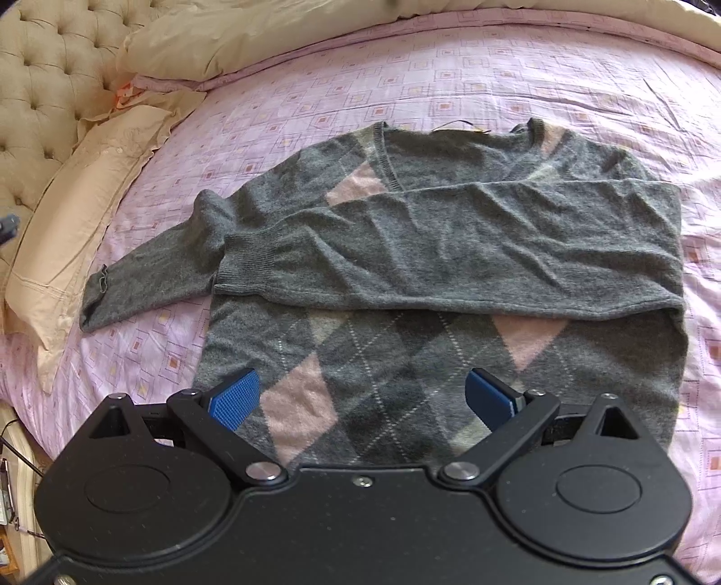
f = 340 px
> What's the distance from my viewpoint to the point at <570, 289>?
The distance between the lens and the point at <570, 289> is 20.5 centimetres.
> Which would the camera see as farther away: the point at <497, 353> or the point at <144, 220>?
Between the point at <497, 353> and the point at <144, 220>, the more distant from the lens is the point at <144, 220>.
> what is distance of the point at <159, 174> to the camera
The photo places the point at <159, 174> at a depth of 52.0 centimetres.
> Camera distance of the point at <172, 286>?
Seen from the camera, the point at <172, 286> lies at a depth of 34.2 centimetres.
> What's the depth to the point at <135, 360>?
The range from the camera to the point at <135, 360> is 32.7 centimetres.
